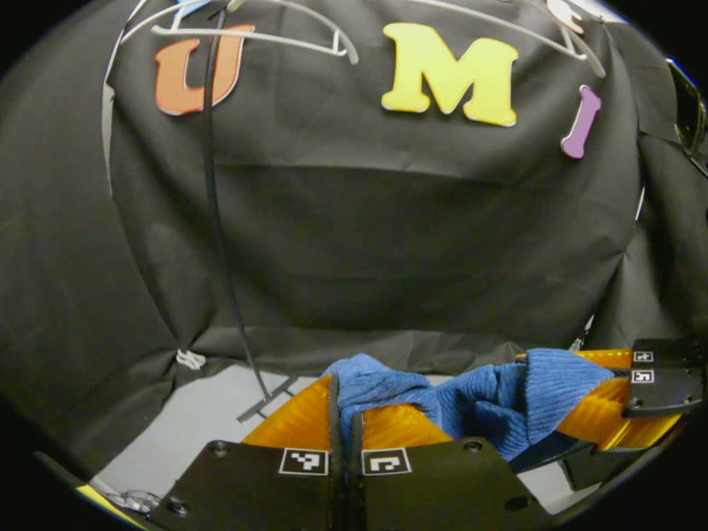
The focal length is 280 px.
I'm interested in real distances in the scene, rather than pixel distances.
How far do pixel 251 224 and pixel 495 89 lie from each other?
70.1 cm

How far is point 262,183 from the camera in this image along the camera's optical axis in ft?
1.91

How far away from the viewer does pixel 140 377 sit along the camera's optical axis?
0.68 meters

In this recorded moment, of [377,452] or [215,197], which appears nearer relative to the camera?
[377,452]

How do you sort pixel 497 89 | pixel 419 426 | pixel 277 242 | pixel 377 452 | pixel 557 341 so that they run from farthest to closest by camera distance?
pixel 557 341 > pixel 277 242 > pixel 497 89 > pixel 419 426 > pixel 377 452

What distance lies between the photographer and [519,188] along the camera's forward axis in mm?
577

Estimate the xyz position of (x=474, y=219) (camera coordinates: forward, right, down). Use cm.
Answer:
(63.5, 30.6, -13.0)

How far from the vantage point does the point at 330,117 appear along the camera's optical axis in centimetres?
49.7

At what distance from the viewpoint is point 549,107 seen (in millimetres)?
417

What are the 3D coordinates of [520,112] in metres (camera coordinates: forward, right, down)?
(0.450, 0.397, -0.402)

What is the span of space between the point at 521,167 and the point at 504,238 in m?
0.22

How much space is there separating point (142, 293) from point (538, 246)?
1.21 meters

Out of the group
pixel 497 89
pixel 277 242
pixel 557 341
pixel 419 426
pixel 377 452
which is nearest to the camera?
pixel 377 452

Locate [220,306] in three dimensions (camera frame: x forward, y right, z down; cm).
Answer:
(82.3, -44.5, 15.9)

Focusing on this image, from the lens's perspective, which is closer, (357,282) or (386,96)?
(386,96)

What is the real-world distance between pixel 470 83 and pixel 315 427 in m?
0.68

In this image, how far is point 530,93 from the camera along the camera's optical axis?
0.41 metres

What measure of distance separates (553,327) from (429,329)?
0.52 m

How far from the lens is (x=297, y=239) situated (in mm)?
664

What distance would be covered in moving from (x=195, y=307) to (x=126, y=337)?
11.51 inches

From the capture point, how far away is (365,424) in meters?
0.09

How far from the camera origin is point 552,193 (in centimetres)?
56.5

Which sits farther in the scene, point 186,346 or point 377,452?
point 186,346
